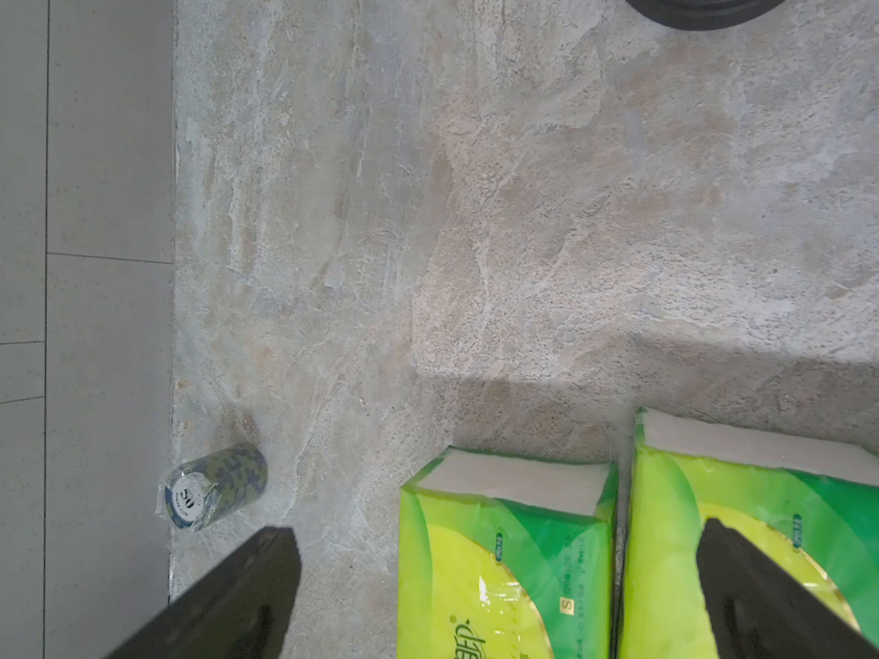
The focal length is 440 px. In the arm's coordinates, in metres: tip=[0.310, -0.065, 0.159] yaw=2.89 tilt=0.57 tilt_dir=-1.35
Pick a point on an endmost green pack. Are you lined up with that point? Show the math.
Endmost green pack: pixel (506, 524)
Spot straight below the gripper: (577, 402)
Gap right in the picture ≈ -0.023 m
Gap up in the picture ≈ -0.036 m
Picture right, in the arm's axes = (cos(yaw), sin(yaw)) = (cos(2.89), sin(2.89)) = (-0.969, 0.249)
Picture up, in the arm's axes = (-sin(yaw), cos(yaw)) = (-0.249, -0.969)
Move = gap right * picture right + gap up * picture up = -0.023 * (-0.969, 0.249) + (-0.036) * (-0.249, -0.969) = (0.031, 0.029) m
New position = tip + move = (0.310, -0.065) + (0.031, 0.029) = (0.341, -0.036) m
Distance to move = sqrt(0.031^2 + 0.029^2) = 0.042 m
Lined up (within 0.02 m)? 0.042 >= 0.02, so no
